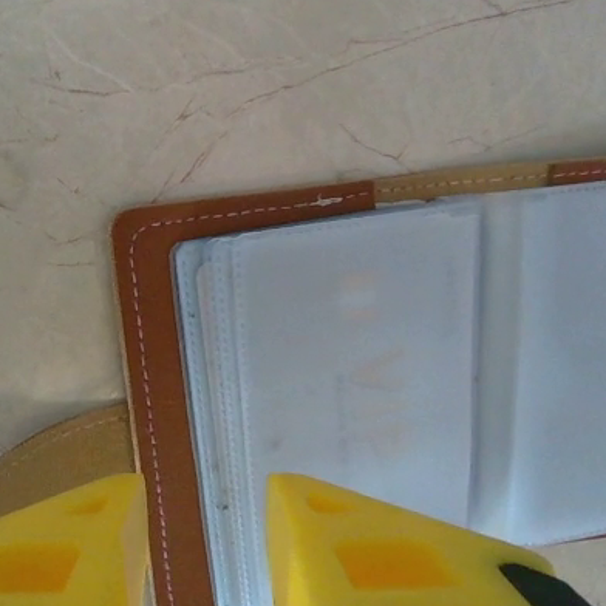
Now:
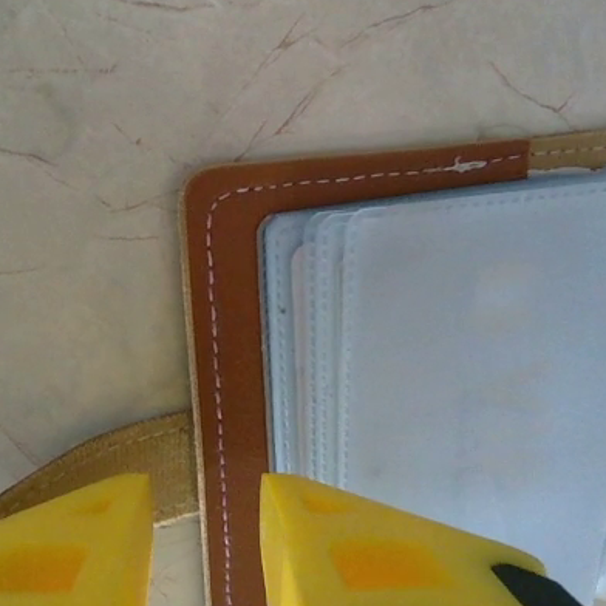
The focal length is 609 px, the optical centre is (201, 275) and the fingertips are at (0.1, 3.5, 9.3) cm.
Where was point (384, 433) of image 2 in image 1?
[275, 407]
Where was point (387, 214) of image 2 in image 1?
[262, 237]
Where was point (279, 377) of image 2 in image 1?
[193, 369]
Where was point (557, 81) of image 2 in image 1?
[393, 136]
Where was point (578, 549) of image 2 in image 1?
[448, 501]
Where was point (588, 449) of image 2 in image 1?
[442, 416]
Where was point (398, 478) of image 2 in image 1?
[294, 449]
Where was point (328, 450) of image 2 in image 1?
[235, 427]
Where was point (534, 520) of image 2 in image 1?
[408, 478]
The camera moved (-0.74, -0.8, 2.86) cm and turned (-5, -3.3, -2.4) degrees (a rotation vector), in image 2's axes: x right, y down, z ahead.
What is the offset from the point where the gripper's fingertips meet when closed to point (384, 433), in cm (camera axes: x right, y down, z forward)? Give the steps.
Match in image 1: (275, 407)
Lens distortion: small
With the camera's turn undone = (275, 407) rotated by (5, 3.3, 2.4) degrees = (305, 357)
Disparity in x = 305 - 384 = -79 px
Pixels from centre = 305 - 201 = 104 px
Depth = (focal length × move right - pixels from centre × move ahead) / disparity = (609 × (-0.74) - 104 × 2.86) / (-79) = (-450.66 - 297.44) / (-79) = -748.1 / (-79) = 9.5 cm
Right of the camera = (x - centre x) × depth / focal length = (384 - 201) × 9.5 / 609 = 2.9 cm
Down from the camera = (y - centre y) × depth / focal length = (433 - 275) × 9.5 / 609 = 2.5 cm
Offset = (right, down, depth) - fingertips = (2.9, 2.5, 9.5) - (0.1, 3.5, 9.3) = (2.8, -1.0, 0.2) cm
Between the fingers? maybe
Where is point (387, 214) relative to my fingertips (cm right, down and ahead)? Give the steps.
Match in image 1: (262, 237)
Lens distortion: small
With the camera's turn undone = (262, 237) rotated by (5, 3.3, 2.4) degrees = (301, 186)
Disparity in x = 301 - 387 = -86 px
Pixels from centre = 301 - 201 = 100 px
Depth = (focal length × move right - pixels from centre × move ahead) / disparity = (609 × (-0.74) - 100 × 2.86) / (-86) = (-450.66 - 286) / (-86) = -736.66 / (-86) = 8.6 cm
Right of the camera = (x - centre x) × depth / focal length = (387 - 201) × 8.6 / 609 = 2.6 cm
Down from the camera = (y - centre y) × depth / focal length = (214 - 275) × 8.6 / 609 = -0.9 cm
Offset = (right, down, depth) - fingertips = (2.6, -0.9, 8.6) - (0.1, 3.5, 9.3) = (2.5, -4.4, -0.7) cm
Between the fingers? no
